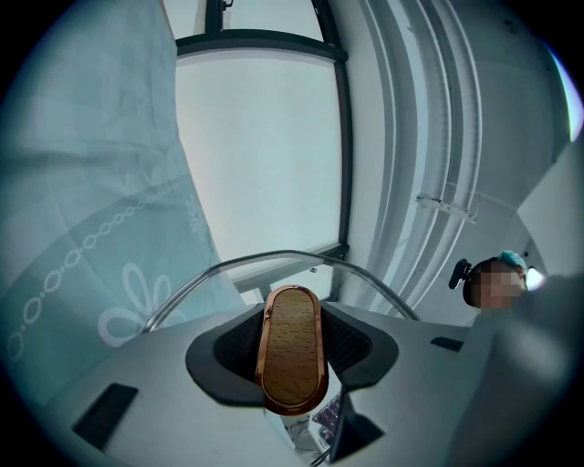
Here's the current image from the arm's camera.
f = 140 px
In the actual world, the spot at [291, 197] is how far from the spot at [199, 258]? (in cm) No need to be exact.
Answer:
About 77 centimetres, straight-line.
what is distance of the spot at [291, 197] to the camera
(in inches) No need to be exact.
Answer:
It's 39 inches away.
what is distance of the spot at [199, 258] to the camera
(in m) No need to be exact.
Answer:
About 0.35 metres from the camera.
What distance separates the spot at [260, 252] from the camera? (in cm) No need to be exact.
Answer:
I'd estimate 107 centimetres.
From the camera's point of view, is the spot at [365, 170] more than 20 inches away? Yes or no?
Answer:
Yes
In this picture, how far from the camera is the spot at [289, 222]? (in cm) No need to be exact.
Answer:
Its depth is about 107 centimetres.
